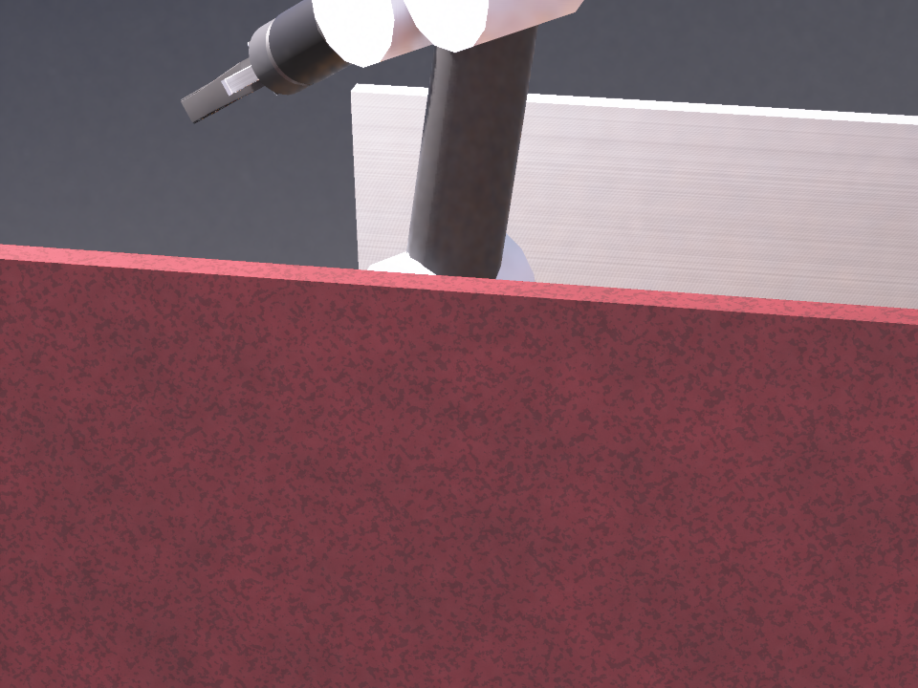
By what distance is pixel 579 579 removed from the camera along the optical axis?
1.881 meters

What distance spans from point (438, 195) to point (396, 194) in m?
0.382

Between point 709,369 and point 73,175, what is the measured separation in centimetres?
344.1

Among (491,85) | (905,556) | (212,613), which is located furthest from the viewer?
(491,85)

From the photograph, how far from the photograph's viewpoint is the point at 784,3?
5.799 m

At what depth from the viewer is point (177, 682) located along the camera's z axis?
1.974 m

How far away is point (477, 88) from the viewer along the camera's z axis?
2534 millimetres

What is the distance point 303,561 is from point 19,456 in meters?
0.174

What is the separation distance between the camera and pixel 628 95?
5.412 m

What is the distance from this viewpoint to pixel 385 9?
2.555 meters

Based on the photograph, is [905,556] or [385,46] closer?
[905,556]

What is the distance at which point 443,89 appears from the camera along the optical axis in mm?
2549

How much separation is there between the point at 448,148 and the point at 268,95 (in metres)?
2.918

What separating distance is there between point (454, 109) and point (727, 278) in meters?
0.463

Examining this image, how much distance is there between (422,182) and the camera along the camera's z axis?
8.543 ft

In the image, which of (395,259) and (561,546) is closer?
(561,546)

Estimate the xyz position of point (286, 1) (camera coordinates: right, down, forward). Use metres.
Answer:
(-0.299, -0.593, 5.886)

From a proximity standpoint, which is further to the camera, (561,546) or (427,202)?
(427,202)

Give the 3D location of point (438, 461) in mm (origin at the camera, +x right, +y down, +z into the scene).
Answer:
(-11, 64, 1872)

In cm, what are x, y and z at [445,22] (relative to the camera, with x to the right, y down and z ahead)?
(-1.0, -23.6, 249.9)

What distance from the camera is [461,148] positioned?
100.93 inches

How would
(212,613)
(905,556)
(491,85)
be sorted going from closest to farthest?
(905,556), (212,613), (491,85)

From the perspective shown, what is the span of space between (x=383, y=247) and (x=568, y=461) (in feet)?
3.813
